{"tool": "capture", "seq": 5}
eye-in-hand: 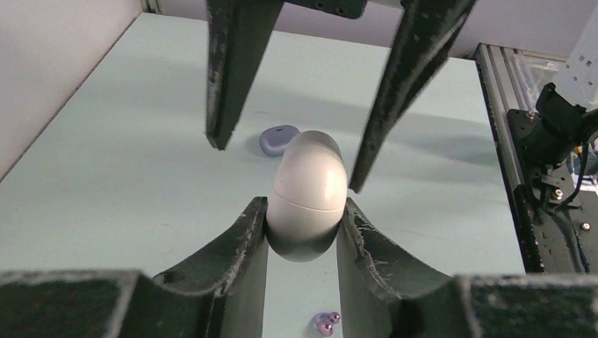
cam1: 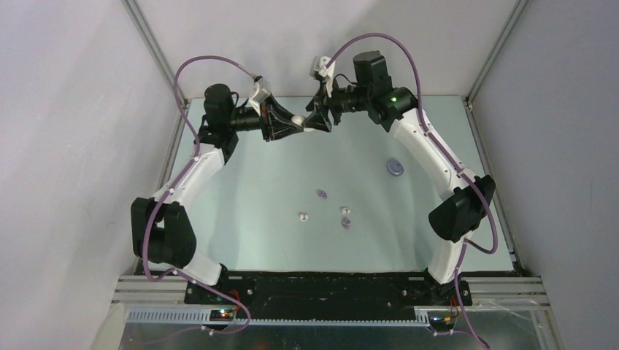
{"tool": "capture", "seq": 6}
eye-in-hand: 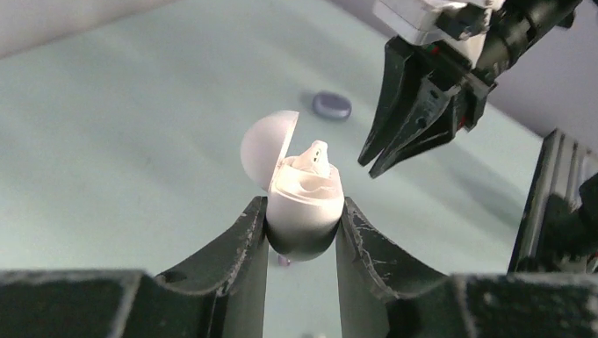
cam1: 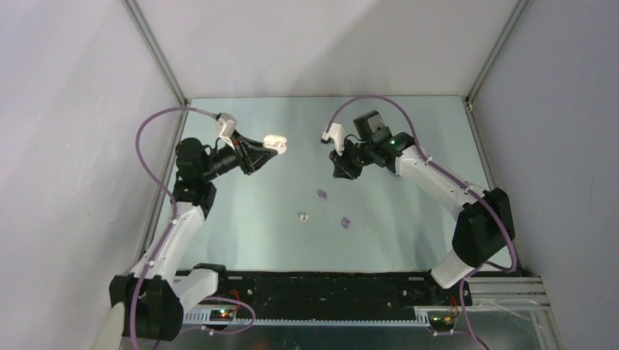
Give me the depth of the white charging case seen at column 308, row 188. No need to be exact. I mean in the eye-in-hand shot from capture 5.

Close to 0.12 metres.

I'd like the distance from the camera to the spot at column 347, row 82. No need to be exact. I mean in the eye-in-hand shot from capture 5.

Estimated at 0.69 metres.

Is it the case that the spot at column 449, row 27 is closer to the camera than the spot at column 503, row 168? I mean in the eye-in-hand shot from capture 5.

Yes

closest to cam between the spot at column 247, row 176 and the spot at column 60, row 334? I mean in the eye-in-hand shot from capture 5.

The spot at column 60, row 334.

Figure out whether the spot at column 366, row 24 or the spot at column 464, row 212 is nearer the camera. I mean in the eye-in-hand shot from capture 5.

Closer: the spot at column 464, row 212

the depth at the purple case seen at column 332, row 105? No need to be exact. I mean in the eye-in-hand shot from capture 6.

The depth is 0.60 metres.

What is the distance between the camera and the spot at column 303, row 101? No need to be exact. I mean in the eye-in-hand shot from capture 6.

Its depth is about 0.61 metres.

